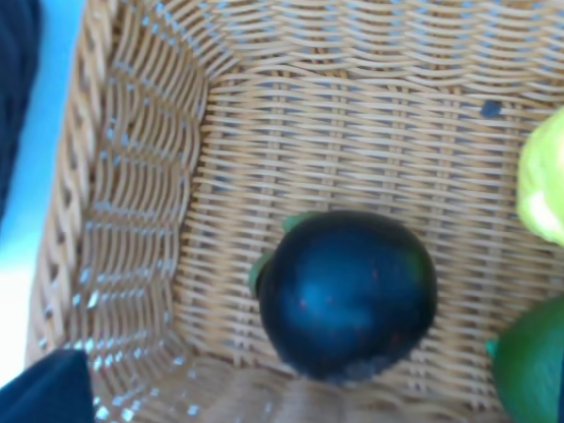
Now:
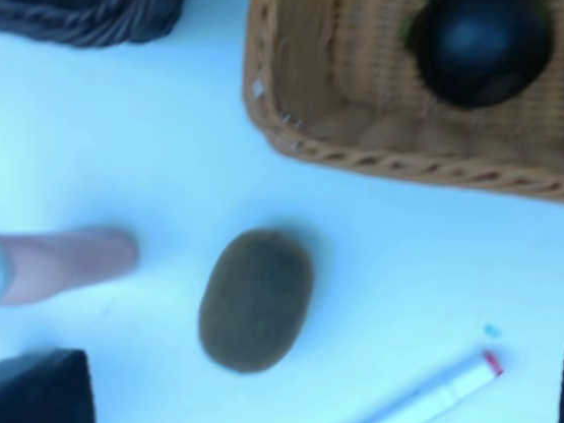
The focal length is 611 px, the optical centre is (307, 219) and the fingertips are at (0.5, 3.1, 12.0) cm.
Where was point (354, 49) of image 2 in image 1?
[204, 285]
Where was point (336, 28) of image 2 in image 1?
[183, 260]
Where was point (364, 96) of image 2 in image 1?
[216, 344]
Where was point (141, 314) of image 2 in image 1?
out of view
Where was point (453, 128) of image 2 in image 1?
[324, 395]
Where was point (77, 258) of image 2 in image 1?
out of view
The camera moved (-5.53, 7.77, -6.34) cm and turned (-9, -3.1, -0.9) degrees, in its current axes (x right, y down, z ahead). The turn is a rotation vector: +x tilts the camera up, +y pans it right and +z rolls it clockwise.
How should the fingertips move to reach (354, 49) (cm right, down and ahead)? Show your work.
In image 1: (204, 285)
Lens distortion: small
With the camera's turn undone = (204, 285) rotated by (9, 3.1, 0.9) degrees = (238, 187)
Parallax in y = 187 - 49 = 138 px
Pixels from centre = 187 - 219 = -32 px
Depth = (focal length * move down - pixels from centre * move ahead) / parallax = (611 * 7.77 - (-32) * (-6.34)) / 138 = (4747.47 - 202.88) / 138 = 4544.59 / 138 = 32.9 cm
Right of the camera = (x - centre x) * depth / focal length = (354 - 307) * 32.9 / 611 = 2.5 cm
Down from the camera = (y - centre y) * depth / focal length = (49 - 219) * 32.9 / 611 = -9.2 cm
From the fingertips = (right, down, depth) - fingertips = (2.5, -9.2, 32.9) - (0.5, 3.1, 12.0) = (2.0, -12.3, 20.9) cm
Would closing now pinch that exact spot? no
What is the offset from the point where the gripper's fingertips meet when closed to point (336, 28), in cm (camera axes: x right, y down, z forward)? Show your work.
In image 1: (183, 260)
Lens distortion: small
With the camera's turn undone = (183, 260) rotated by (9, 3.1, 0.9) degrees = (217, 162)
Parallax in y = 162 - 28 = 134 px
Pixels from centre = 162 - 219 = -57 px
Depth = (focal length * move down - pixels from centre * move ahead) / parallax = (611 * 7.77 - (-57) * (-6.34)) / 134 = (4747.47 - 361.38) / 134 = 4386.09 / 134 = 32.7 cm
Right of the camera = (x - centre x) * depth / focal length = (336 - 307) * 32.7 / 611 = 1.6 cm
Down from the camera = (y - centre y) * depth / focal length = (28 - 219) * 32.7 / 611 = -10.2 cm
From the fingertips = (right, down, depth) - fingertips = (1.6, -10.2, 32.7) - (0.5, 3.1, 12.0) = (1.1, -13.3, 20.7) cm
Would closing now pinch that exact spot? no
